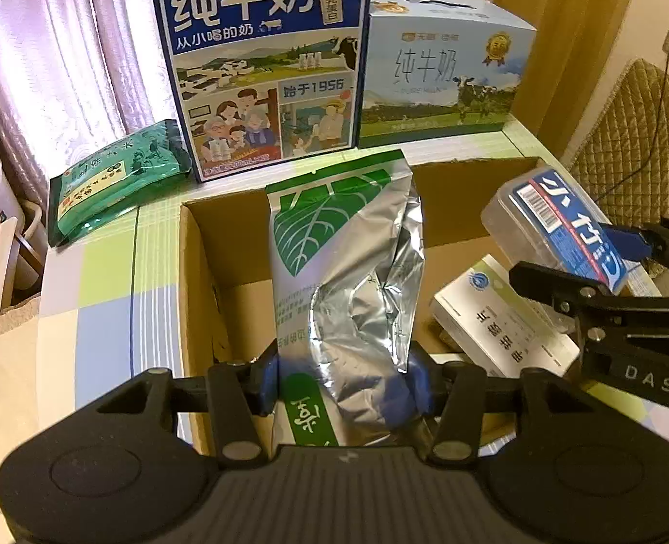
The dark blue milk carton seen at (268,62) or the silver-green foil pouch seen at (345,260): which one is farther away from the camera? -> the dark blue milk carton
The open cardboard box seen at (196,289) or the green packet seen at (113,183): which one is farther away from the camera? -> the green packet
Pixel (259,262) or pixel (299,328): which one is farther away from the camera? -> pixel (259,262)
